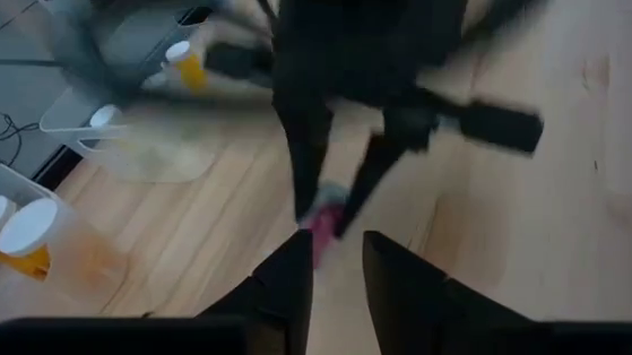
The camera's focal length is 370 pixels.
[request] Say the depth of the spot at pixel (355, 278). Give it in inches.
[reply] Looks like 9.4 in.
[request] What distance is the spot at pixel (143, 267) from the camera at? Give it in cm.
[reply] Close to 29.1 cm.
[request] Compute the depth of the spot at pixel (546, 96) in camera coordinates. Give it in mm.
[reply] 288 mm.
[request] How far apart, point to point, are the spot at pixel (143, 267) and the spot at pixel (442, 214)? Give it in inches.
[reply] Close to 9.3 in.
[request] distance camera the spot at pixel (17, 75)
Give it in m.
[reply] About 2.854 m from the camera.
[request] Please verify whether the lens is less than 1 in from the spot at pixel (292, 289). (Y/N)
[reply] N.
